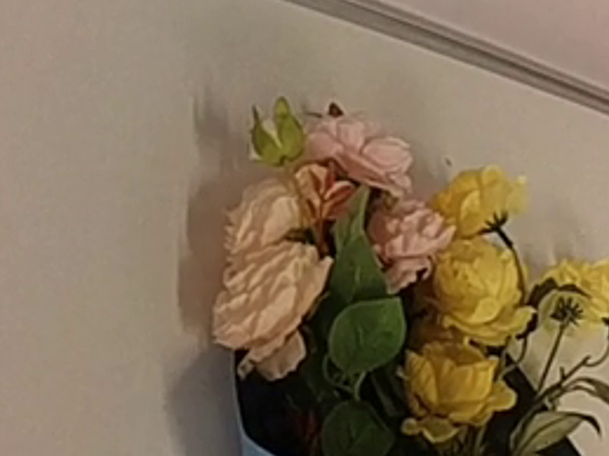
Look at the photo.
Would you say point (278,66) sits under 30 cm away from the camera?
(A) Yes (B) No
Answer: (B) No
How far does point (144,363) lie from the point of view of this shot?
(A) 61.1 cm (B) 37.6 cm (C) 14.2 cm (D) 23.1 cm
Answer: (B) 37.6 cm
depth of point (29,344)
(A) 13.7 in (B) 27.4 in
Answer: (A) 13.7 in
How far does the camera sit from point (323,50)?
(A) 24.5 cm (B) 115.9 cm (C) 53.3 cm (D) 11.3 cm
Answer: (C) 53.3 cm
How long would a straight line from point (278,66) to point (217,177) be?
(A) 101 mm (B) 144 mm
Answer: (A) 101 mm
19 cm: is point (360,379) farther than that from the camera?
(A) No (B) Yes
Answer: (B) Yes
